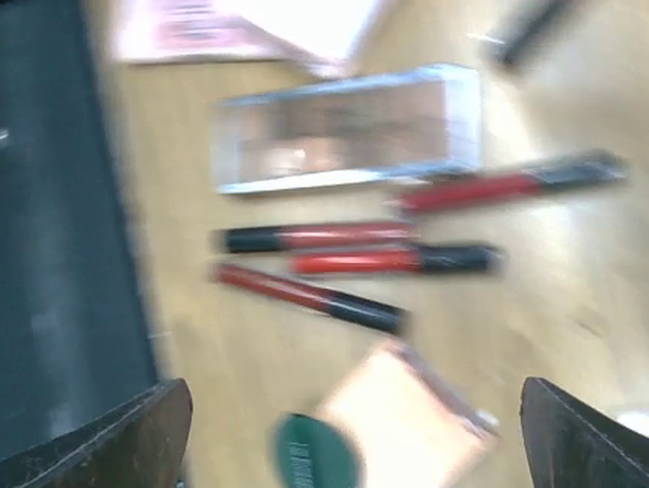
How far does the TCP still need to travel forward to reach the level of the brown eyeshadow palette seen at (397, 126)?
6.9 in ahead.
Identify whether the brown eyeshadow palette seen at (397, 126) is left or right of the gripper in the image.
Right.
